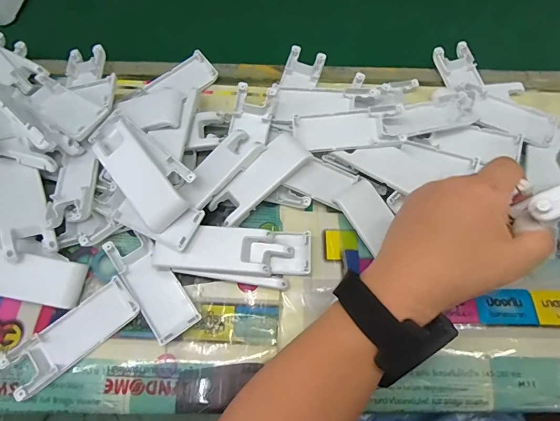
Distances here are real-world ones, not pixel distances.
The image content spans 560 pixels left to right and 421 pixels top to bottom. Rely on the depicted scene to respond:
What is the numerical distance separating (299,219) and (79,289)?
20.5cm

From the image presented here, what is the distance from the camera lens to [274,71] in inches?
16.98

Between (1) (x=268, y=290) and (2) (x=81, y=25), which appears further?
(2) (x=81, y=25)

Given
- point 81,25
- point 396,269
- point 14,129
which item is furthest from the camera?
point 81,25

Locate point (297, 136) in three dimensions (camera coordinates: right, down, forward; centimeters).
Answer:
(1.7, -7.3, 37.2)

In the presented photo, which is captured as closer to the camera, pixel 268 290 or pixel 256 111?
pixel 268 290

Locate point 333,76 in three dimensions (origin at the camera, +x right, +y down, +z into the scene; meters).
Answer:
(0.061, -0.153, 0.432)

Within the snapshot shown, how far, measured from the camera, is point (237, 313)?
32.9 cm

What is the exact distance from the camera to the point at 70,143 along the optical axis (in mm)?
352

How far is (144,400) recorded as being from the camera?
299mm

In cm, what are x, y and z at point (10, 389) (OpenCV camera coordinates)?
(-21.1, 14.0, 29.6)

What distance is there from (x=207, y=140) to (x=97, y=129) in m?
0.099

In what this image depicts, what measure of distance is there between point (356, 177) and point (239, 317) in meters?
0.171

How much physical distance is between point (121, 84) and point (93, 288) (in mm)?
217

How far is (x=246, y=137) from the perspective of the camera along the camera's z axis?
0.376 metres

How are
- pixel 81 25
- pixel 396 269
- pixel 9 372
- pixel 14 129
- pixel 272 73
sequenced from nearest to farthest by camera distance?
pixel 396 269 → pixel 9 372 → pixel 14 129 → pixel 272 73 → pixel 81 25

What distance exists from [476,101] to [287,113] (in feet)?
0.655

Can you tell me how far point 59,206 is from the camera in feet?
1.078

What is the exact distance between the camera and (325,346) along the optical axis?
243 millimetres

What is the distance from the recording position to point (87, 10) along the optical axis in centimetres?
50.3

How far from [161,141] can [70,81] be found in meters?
0.144

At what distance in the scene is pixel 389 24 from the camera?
2.122 feet

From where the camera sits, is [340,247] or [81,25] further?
[81,25]
